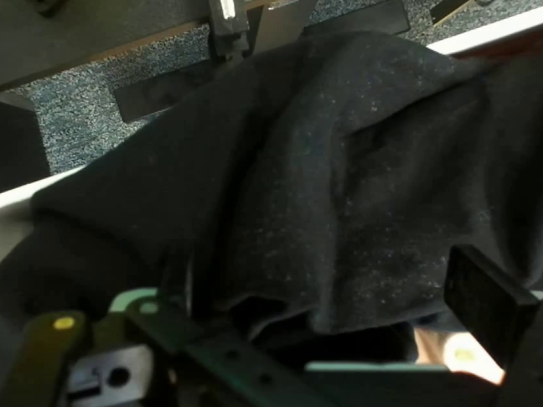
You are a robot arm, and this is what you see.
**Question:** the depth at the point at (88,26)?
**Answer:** 27.7 cm.

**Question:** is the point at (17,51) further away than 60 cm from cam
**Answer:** No.

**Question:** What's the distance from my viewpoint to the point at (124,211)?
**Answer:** 16.5 cm.

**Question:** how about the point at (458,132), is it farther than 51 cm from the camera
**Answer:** No.

